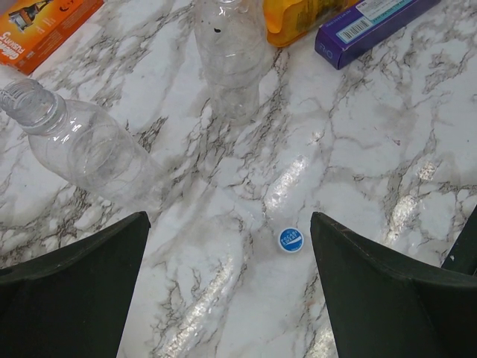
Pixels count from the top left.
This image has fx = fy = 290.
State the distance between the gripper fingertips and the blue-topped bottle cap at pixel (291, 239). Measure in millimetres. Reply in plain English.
The blue-topped bottle cap at pixel (291, 239) lies roughly 189 millimetres from the fingertips.

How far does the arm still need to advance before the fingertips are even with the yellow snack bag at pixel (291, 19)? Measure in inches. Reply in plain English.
The forward distance from the fingertips along the gripper's axis to the yellow snack bag at pixel (291, 19) is 12.4 inches.

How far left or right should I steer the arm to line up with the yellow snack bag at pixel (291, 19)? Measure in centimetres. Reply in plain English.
Seen from the wrist camera, the yellow snack bag at pixel (291, 19) is offset from the fingertips by 7.1 centimetres to the right.

